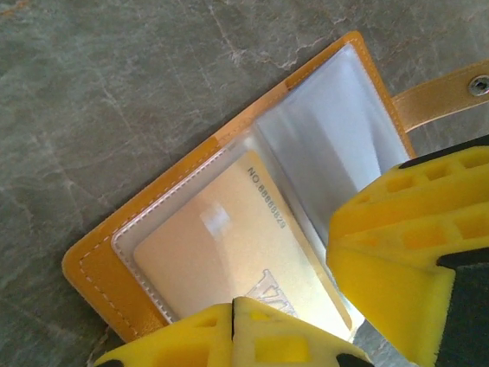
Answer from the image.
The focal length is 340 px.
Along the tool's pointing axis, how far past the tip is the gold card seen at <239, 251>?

1.9 cm or so.

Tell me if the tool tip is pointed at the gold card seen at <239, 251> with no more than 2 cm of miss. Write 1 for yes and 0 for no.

1

